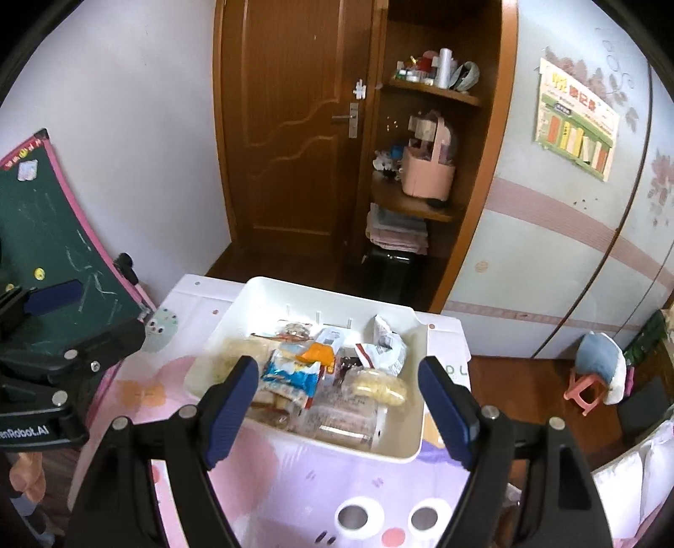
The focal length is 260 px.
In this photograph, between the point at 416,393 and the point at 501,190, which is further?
the point at 501,190

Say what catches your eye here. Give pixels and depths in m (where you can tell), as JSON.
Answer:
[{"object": "blue-and-white packet", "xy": [291, 375], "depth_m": 0.336}, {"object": "pink stool", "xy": [584, 390]}, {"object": "green chalkboard", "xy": [50, 236]}, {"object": "yellow puffed snack", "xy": [381, 390], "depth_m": 0.331}, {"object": "white plastic bin", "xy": [417, 333], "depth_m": 0.413}, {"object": "pink cartoon cloth", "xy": [295, 476], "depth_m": 0.285}]

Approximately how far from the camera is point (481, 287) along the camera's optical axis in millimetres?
914

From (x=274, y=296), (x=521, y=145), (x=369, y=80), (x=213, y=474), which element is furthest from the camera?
(x=369, y=80)

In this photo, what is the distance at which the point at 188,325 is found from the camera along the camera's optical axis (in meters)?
0.464

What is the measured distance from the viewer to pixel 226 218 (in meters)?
1.580

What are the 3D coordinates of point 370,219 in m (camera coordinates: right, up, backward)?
(0.159, 0.342, -1.214)

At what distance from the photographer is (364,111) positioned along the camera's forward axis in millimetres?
1056

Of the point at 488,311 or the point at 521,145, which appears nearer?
the point at 521,145

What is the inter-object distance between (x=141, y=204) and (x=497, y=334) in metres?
1.738

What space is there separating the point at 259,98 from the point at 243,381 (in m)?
1.488

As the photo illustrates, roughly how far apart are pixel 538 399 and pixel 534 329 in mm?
419

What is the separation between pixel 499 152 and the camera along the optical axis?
21.86 inches

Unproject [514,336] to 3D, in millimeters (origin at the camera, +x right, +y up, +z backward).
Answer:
(895, -232, -1071)

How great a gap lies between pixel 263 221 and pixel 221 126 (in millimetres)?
694

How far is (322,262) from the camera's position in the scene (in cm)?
171.8

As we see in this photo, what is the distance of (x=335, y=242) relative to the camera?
1.634m

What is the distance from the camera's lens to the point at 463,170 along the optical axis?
70.6 centimetres
